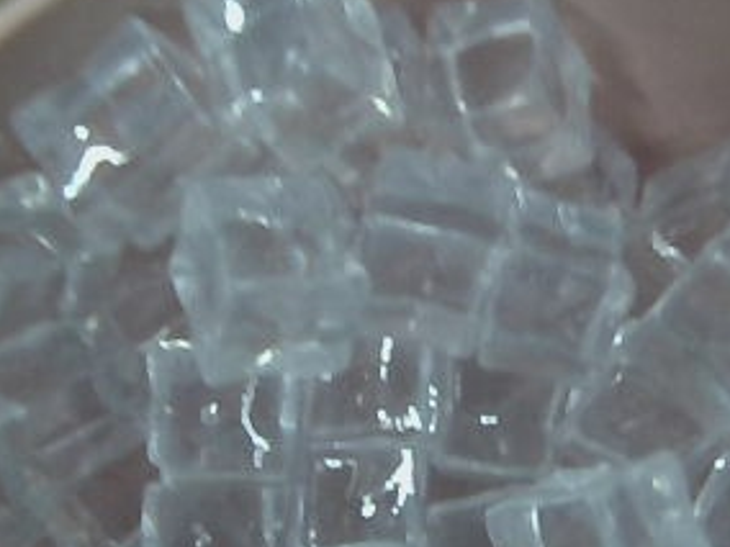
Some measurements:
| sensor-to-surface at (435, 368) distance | 7.3 in |
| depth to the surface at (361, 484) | 7.3 in |
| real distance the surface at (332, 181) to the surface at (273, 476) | 1.8 in |
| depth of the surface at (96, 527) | 7.2 in |
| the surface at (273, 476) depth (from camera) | 7.3 in |
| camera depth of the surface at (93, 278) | 6.9 in |
